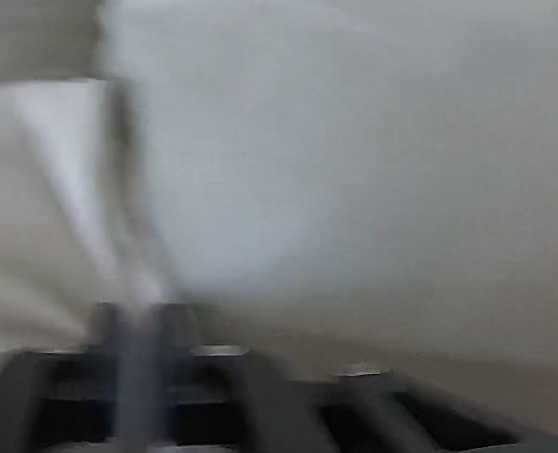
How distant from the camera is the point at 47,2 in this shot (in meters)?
0.26

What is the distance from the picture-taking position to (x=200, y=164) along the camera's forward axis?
16.9 centimetres

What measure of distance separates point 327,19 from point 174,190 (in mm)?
64

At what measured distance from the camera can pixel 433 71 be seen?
0.15 m

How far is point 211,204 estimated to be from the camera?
161 millimetres

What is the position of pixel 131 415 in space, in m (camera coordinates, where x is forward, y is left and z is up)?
(0.093, 0.022, -0.029)

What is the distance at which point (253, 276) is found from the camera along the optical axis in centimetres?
14.6

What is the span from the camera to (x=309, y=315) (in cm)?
13.8

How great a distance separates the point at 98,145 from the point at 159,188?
2.3cm

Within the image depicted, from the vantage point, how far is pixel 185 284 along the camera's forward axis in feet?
0.50

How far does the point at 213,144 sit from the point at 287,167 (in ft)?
0.08

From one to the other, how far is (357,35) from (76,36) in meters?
0.14

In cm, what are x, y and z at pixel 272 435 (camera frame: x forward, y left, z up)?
(7.7, 0.0, -2.6)

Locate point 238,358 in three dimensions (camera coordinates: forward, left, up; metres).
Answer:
(0.103, 0.006, -0.021)

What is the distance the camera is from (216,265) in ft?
0.50

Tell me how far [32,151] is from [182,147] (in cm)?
4.4

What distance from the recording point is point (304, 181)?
15.1cm
